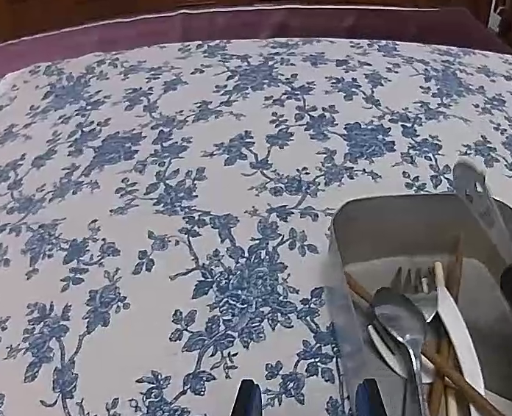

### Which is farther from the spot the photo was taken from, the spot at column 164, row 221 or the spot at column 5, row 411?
The spot at column 164, row 221

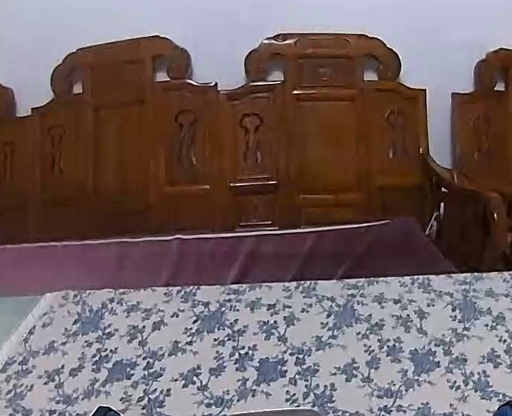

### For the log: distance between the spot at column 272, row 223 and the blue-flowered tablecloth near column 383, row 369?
930 mm

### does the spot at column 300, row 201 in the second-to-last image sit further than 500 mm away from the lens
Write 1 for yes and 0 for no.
0

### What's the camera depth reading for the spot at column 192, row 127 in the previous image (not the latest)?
431 mm

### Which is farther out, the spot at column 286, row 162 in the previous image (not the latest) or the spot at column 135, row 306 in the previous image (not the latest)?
The spot at column 286, row 162 in the previous image (not the latest)

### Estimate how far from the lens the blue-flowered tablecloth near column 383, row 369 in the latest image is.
611 mm

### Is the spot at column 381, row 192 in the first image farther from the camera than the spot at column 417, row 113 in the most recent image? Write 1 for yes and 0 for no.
0

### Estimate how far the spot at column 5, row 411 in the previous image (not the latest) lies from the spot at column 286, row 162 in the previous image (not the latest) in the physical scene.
282 mm

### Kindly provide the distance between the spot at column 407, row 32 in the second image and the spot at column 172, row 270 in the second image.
1115 mm

